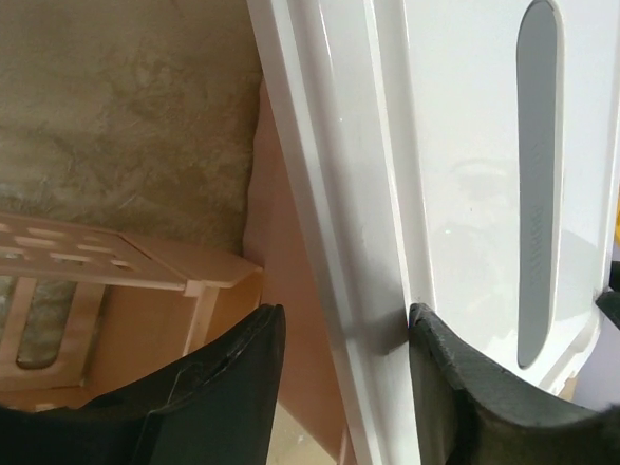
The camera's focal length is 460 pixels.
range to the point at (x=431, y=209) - 14.8 cm
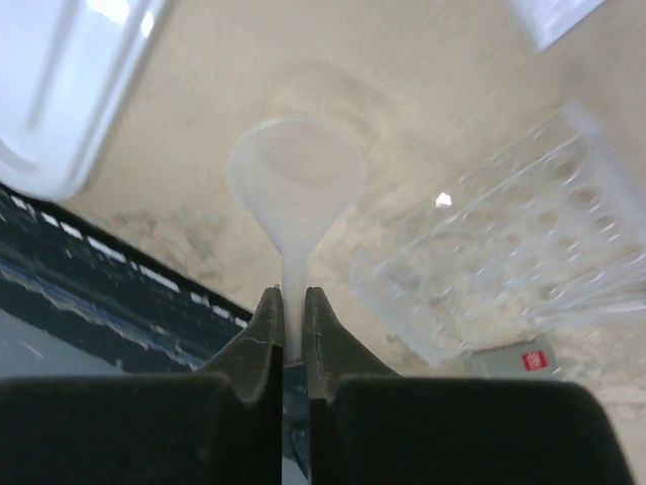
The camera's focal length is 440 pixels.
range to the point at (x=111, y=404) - 3.2 cm
